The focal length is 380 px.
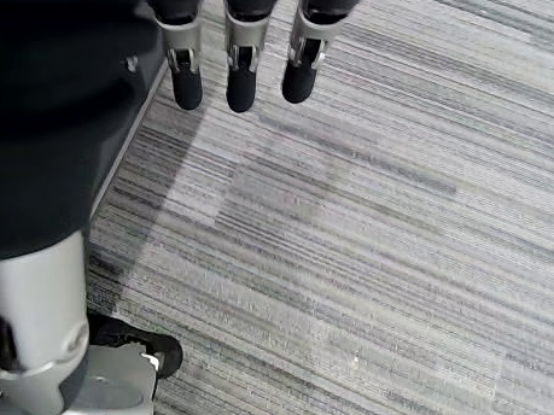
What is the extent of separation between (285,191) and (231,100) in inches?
15.95

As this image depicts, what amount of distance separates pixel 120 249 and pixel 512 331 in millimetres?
577

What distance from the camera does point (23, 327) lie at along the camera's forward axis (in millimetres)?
58

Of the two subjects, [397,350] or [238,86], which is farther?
[397,350]

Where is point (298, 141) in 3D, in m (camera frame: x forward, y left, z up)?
(0.625, -0.034, 0.107)

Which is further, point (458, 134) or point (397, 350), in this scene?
point (458, 134)

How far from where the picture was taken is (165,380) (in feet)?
1.725

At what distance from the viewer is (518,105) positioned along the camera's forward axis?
68.8 cm

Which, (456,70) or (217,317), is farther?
(456,70)

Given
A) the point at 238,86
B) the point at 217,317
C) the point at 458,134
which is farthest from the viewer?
the point at 458,134

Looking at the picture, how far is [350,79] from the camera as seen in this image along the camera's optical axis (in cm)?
66.2

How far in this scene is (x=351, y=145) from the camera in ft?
2.082

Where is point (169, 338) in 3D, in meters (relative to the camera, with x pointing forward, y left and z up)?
(0.533, 0.153, -0.187)

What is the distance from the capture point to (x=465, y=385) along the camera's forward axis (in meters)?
0.580

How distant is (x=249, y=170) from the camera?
602mm

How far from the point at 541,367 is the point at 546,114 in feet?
1.284

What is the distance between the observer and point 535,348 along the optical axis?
604 mm

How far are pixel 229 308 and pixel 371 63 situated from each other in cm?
46.7

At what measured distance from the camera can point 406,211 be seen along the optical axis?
62.2cm

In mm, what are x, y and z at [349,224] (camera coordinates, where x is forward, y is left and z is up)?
(605, -107, -26)

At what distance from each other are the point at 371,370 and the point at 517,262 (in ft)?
0.889

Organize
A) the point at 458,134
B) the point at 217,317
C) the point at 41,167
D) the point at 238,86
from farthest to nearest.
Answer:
1. the point at 458,134
2. the point at 217,317
3. the point at 238,86
4. the point at 41,167

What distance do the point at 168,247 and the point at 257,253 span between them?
135 mm
